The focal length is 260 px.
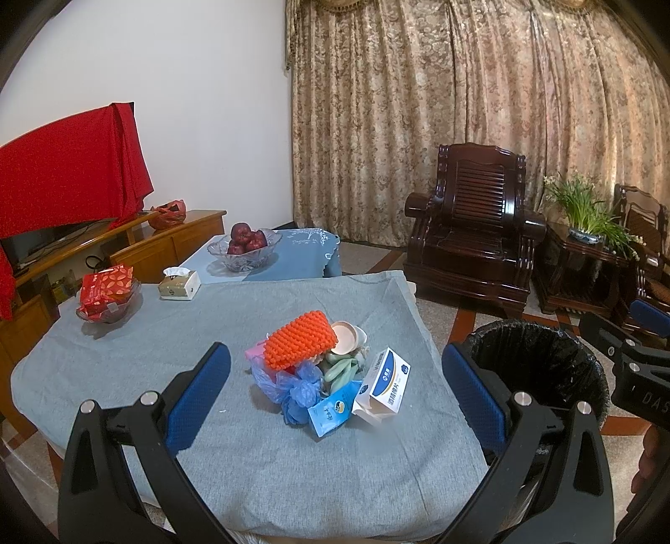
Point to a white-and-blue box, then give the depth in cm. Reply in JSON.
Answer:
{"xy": [383, 387], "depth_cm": 33.0}

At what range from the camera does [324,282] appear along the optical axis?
0.68 meters

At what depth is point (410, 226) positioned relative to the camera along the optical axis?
7.424ft

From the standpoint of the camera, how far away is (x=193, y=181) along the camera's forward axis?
5.399 feet

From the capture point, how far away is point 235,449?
281 millimetres

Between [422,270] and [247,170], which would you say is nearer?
[422,270]

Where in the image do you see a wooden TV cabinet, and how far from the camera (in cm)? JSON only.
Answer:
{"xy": [126, 247], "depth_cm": 103.9}

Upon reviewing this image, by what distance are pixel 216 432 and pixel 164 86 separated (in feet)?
6.78

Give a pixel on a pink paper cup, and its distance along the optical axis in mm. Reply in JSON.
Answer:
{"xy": [350, 335], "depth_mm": 387}

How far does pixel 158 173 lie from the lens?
4.456 ft

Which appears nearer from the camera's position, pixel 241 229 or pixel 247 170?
pixel 241 229

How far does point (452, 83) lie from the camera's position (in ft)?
4.84

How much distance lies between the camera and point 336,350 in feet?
1.25

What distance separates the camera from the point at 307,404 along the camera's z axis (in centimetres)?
30.0

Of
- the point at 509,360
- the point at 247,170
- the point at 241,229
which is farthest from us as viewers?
the point at 247,170

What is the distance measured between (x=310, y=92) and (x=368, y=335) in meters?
2.60

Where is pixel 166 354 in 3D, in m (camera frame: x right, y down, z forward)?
(-0.372, 0.175, 0.453)

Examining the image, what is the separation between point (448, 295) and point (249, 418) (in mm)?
1491

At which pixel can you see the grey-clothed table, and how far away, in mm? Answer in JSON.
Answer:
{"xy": [235, 469], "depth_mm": 252}

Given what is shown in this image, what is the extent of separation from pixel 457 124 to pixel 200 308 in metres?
2.08

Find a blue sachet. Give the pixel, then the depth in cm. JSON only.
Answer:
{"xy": [333, 408], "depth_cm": 31.6}

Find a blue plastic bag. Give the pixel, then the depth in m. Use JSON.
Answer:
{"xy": [293, 383], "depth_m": 0.324}

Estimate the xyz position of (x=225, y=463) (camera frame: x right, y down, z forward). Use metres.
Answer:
(-0.153, 0.260, 0.259)
